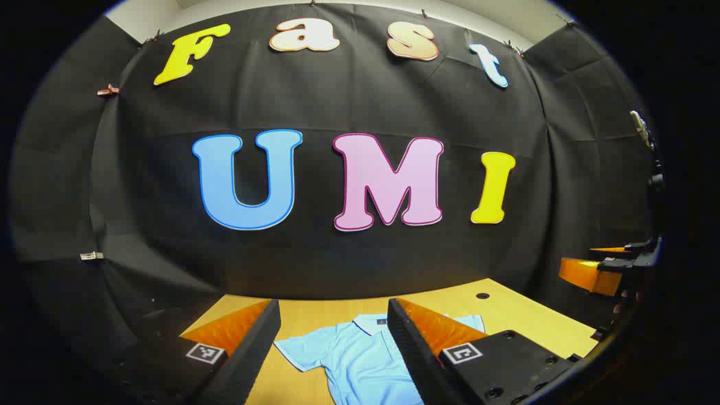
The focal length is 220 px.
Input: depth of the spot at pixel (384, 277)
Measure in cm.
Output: It's roughly 70.9 cm from the lens.
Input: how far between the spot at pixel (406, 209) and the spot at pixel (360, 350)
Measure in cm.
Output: My estimate is 46.6 cm.
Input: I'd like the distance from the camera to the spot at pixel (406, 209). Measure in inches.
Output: Close to 26.0 in.
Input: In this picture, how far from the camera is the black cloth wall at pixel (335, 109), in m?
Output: I'd say 0.588 m.
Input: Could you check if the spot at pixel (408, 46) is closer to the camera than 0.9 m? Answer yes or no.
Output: yes
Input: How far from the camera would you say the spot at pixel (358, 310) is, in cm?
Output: I'd say 63.6 cm.
